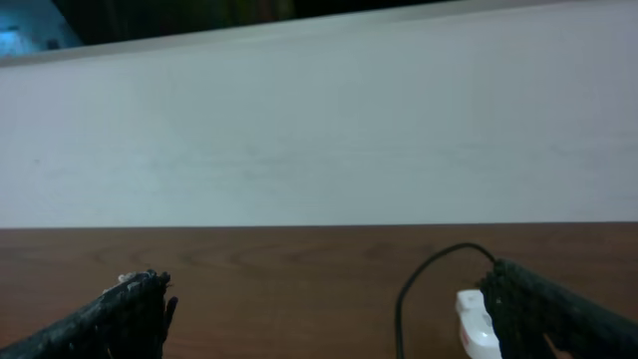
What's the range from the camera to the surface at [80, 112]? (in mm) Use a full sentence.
The surface at [80, 112] sits 629mm from the camera.
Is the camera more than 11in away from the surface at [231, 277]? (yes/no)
Yes
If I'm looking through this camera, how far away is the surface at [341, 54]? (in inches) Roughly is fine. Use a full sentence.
Seen from the camera, the surface at [341, 54] lies at a depth of 21in.
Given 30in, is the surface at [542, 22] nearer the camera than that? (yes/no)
Yes
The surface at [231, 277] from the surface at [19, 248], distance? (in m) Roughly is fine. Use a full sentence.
Between the surface at [231, 277] and the surface at [19, 248], the distance is 0.54m.
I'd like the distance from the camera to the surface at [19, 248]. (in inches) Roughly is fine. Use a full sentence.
In camera coordinates, the surface at [19, 248] has a depth of 28in.
